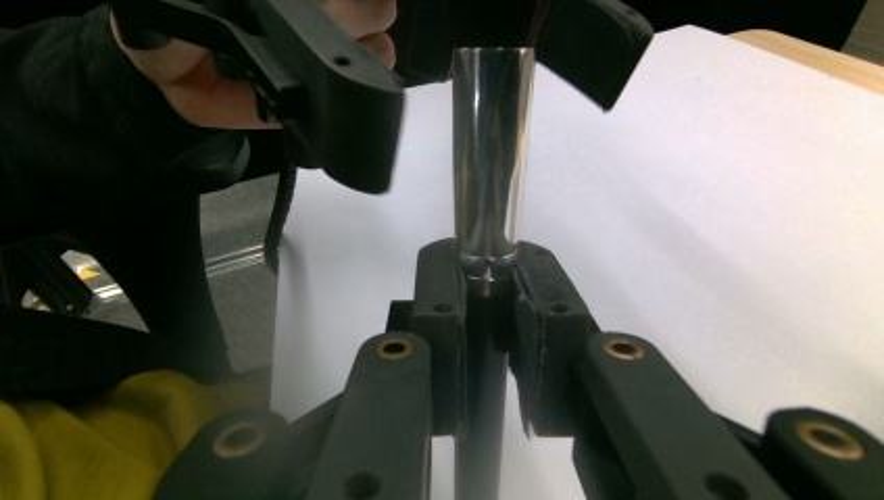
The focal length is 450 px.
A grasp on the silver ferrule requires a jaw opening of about 0.013 meters.
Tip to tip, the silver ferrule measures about 0.043 meters.
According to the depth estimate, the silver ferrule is 0.075 meters from the camera.
